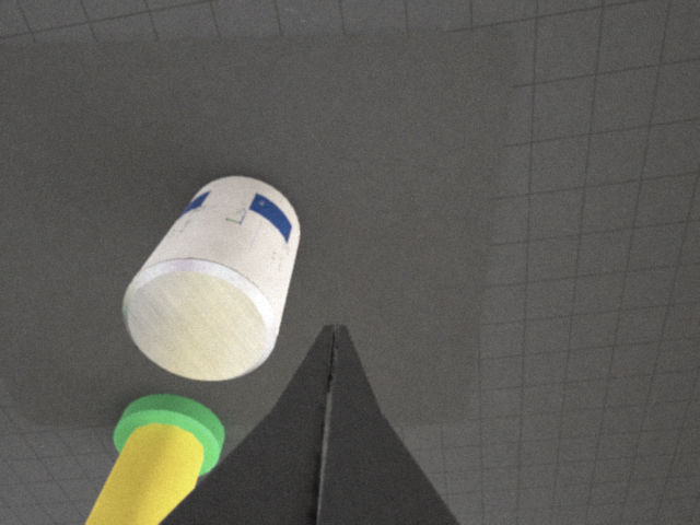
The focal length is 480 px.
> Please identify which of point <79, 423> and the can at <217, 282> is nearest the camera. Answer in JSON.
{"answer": "can at <217, 282>"}
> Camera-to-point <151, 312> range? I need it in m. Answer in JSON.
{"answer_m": 0.226}
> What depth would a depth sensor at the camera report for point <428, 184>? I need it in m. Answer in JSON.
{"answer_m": 0.308}
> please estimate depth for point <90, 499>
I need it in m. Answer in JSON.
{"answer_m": 0.489}
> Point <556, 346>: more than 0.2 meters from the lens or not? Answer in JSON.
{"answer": true}
